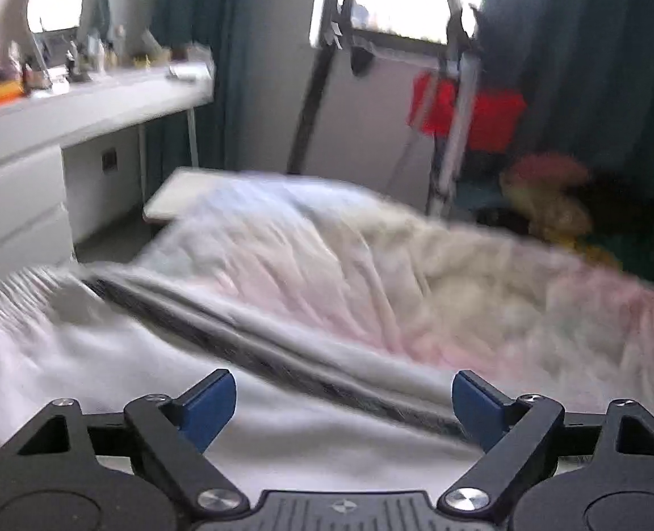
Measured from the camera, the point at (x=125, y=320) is 0.34 metres away.
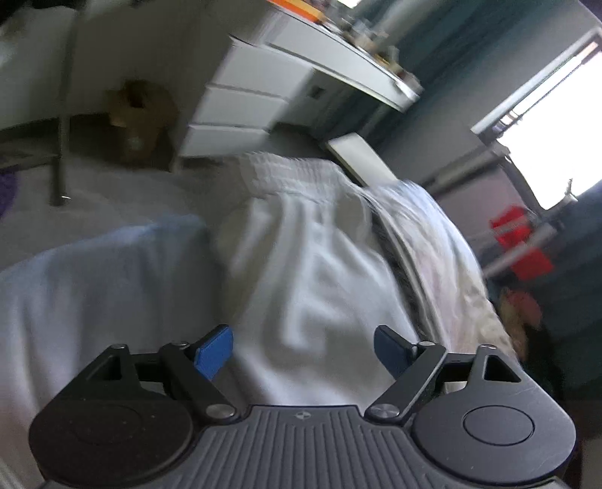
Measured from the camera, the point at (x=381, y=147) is 1.67 metres away.
